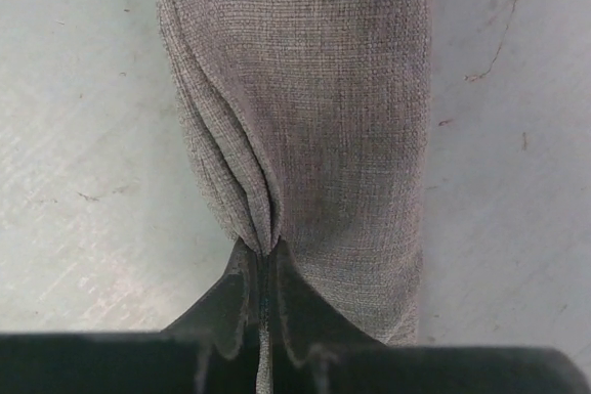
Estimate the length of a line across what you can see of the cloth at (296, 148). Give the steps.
True span ≈ 7.6 cm
Edges: (188, 148), (424, 148)
Span in pixels = 424 - 188 = 236 px
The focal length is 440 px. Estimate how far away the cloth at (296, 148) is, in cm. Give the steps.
Depth = focal length * true span / span in pixels = 440 * 7.6 / 236 = 14.2 cm
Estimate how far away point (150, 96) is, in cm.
13.2
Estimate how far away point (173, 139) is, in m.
0.14
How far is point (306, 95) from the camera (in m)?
0.14
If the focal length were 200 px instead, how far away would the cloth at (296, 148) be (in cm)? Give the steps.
Depth = focal length * true span / span in pixels = 200 * 7.6 / 236 = 6.4 cm
